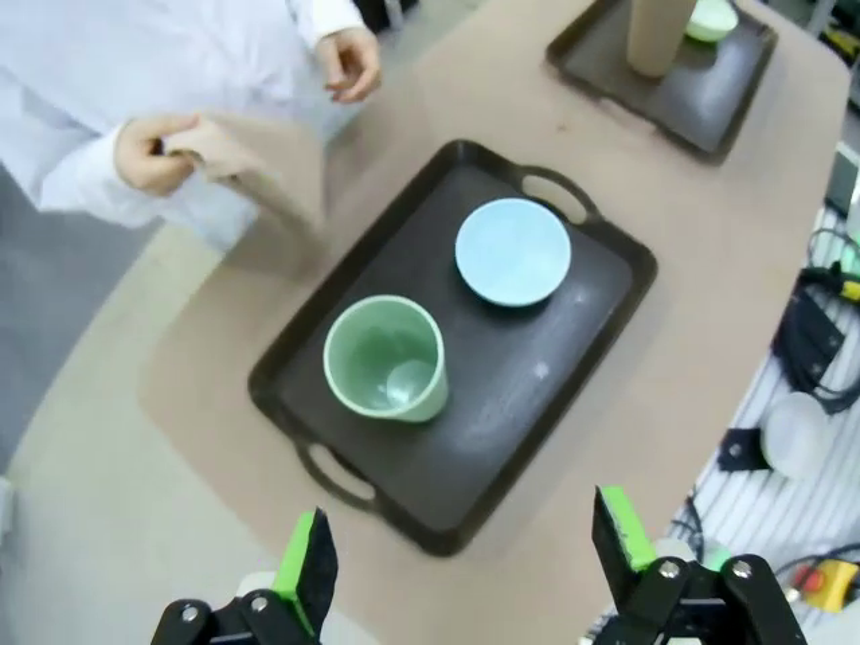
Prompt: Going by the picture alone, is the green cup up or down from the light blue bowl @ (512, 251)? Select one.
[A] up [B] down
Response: B

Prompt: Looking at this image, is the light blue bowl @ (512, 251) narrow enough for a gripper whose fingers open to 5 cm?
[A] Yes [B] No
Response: B

